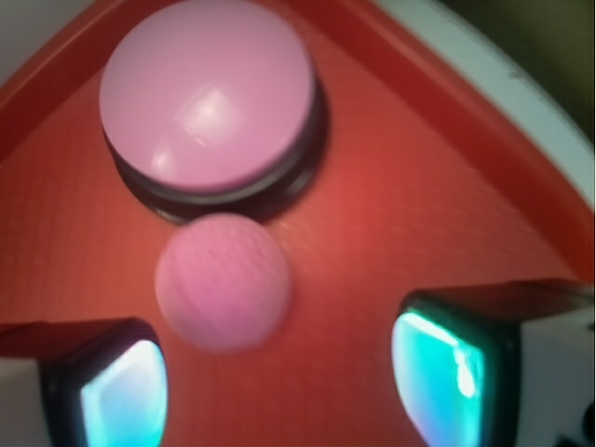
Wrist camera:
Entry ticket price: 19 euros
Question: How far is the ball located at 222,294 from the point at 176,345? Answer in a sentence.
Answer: The distance is about 1.7 inches.

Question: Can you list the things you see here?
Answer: Red tray, pink ball, pink-topped round object, gripper fingers

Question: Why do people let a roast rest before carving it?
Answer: Resting lets the meat hold on to more of its juices when it is cut.

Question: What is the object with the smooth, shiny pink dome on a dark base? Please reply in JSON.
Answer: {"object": "round button-like object", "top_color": "pink", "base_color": "dark"}

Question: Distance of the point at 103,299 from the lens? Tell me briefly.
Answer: About 4.7 inches.

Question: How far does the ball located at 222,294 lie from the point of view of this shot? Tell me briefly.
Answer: 3.4 inches.

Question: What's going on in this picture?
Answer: A gripper with two shiny, glowing fingertips is held over a red surface where a small round item sits beside a larger domed one.

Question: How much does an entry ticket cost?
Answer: An entry ticket costs 19 euros.

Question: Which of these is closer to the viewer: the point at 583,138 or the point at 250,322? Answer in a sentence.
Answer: The closer one is the point at 250,322.

